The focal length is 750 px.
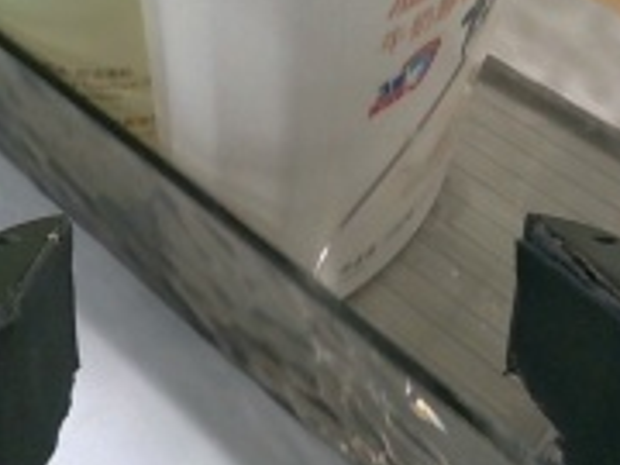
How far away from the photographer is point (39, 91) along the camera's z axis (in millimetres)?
170

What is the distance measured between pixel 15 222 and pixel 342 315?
13.7cm

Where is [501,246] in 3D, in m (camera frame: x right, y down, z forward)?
(0.058, 0.004, 0.237)

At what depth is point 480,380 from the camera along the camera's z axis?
0.213 m

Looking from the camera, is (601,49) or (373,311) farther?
(601,49)

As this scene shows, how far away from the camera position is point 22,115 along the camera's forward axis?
0.192 meters

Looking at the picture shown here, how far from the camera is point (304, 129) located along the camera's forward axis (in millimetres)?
136

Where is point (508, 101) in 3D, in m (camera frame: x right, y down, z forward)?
(0.068, -0.045, 0.267)

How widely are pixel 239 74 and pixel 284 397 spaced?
100 millimetres

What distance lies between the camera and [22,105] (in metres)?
0.186

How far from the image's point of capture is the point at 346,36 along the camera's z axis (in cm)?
12.1

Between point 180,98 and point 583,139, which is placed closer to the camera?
point 180,98

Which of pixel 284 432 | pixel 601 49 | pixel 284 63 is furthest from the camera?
pixel 601 49

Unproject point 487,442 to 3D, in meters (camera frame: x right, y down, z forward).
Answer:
(0.030, 0.036, 0.131)

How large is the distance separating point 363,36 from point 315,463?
0.120m

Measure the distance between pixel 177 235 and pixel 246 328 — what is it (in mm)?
29

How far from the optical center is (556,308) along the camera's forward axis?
94mm

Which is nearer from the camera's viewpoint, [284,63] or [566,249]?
[566,249]

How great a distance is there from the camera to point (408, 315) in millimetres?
222

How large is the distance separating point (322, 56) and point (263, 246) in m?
0.040

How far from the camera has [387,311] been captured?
0.222 m

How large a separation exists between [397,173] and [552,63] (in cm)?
11.5

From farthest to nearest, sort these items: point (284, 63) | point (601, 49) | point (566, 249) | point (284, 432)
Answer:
point (601, 49) → point (284, 432) → point (284, 63) → point (566, 249)
